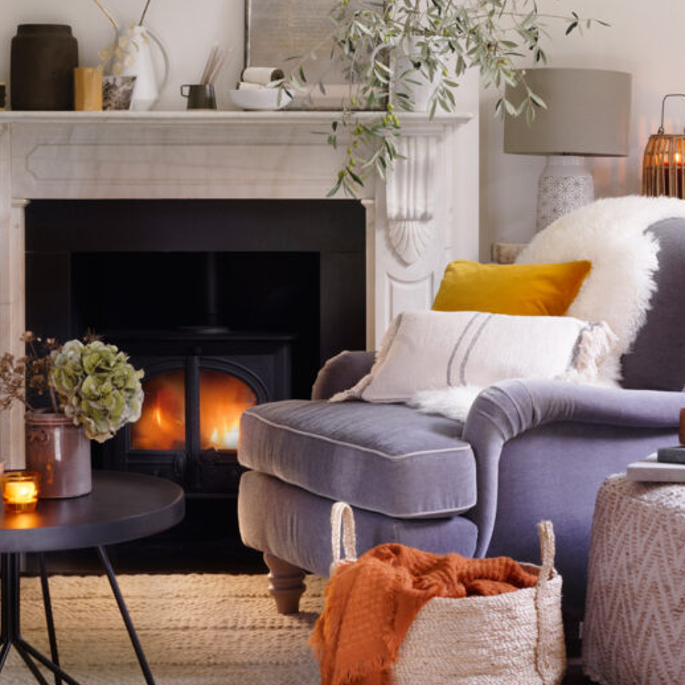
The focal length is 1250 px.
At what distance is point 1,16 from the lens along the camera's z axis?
4039mm

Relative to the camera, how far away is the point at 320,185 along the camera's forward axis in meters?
4.05

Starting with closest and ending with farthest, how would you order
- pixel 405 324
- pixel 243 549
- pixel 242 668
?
pixel 242 668 < pixel 405 324 < pixel 243 549

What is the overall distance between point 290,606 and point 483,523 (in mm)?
693

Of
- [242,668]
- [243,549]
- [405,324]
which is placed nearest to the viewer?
[242,668]

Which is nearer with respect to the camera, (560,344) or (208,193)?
(560,344)

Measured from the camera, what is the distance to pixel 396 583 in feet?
7.32

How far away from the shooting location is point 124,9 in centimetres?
403

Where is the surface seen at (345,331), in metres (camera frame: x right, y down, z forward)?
(0.01, -0.04, 4.11)

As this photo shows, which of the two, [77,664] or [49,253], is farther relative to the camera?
[49,253]

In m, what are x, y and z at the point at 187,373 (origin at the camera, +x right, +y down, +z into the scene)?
(-0.50, 0.10, 4.02)

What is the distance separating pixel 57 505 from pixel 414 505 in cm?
72

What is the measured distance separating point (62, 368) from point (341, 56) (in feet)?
6.92

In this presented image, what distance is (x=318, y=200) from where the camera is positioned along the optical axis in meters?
4.08

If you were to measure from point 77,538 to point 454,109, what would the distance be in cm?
233

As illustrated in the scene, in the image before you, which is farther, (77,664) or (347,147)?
(347,147)

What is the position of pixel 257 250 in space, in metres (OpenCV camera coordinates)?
(-0.28, -0.30, 4.10)

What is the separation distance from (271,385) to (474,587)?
1.85 m

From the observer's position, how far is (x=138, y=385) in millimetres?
2245

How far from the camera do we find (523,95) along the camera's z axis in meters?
3.90

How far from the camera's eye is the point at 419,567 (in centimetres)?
236

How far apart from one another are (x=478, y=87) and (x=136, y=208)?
3.87 ft

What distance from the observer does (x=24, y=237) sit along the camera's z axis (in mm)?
4102
